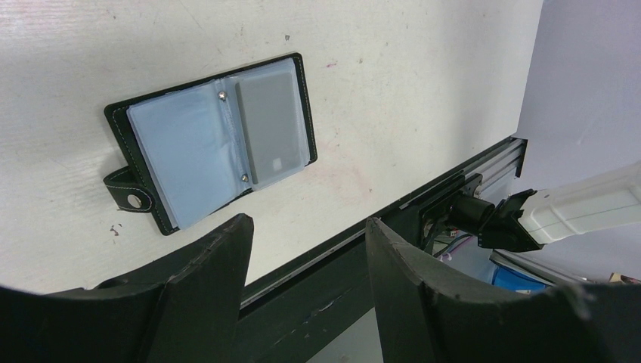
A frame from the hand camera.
**Question:** Moving sideways at a steady speed, the card holder at (215, 135) would exit the picture slowest by heading which way, left or right?
**Answer:** right

**Question:** Which way should the gripper move sideways to bump into the grey credit card at (263, 92), left or right, from the camera's view?
**Answer:** left

**Question:** After a quarter turn to the left, which edge would the card holder at (215, 135) be closer to, the bottom or top?
**Answer:** bottom

